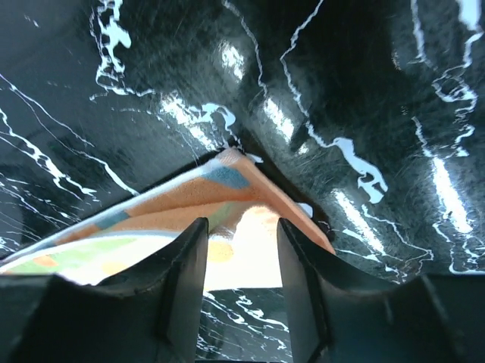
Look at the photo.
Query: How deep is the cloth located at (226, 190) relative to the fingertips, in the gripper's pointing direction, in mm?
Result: Roughly 31 millimetres.
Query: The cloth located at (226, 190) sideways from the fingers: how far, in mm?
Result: Left by 10 millimetres.
